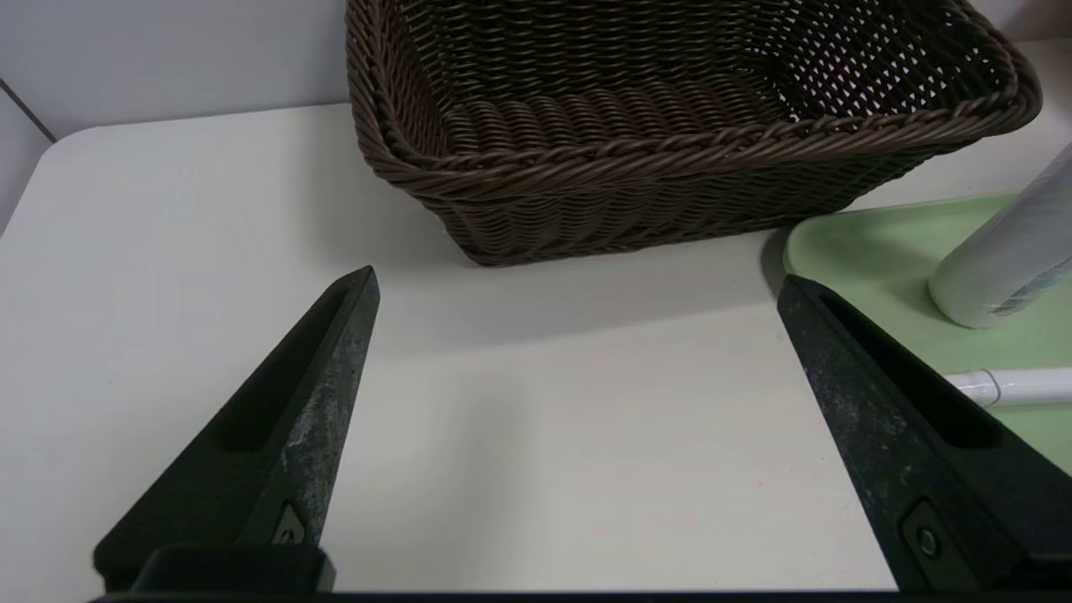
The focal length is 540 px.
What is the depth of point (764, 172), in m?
0.228
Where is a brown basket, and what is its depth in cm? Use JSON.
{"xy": [597, 126], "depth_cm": 34.4}
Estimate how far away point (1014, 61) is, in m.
0.241
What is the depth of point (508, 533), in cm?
22.0
